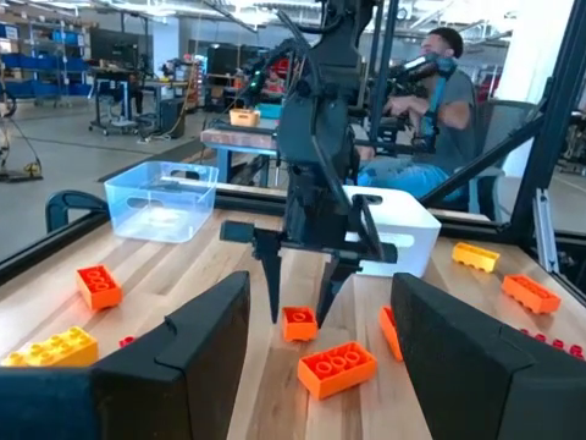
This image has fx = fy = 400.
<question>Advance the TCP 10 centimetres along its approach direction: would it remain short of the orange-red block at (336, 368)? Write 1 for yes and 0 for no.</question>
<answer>1</answer>
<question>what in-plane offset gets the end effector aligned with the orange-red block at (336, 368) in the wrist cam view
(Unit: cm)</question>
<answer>2.8 to the right, 18.2 down</answer>
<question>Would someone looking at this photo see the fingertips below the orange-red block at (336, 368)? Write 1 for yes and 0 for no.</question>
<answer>0</answer>
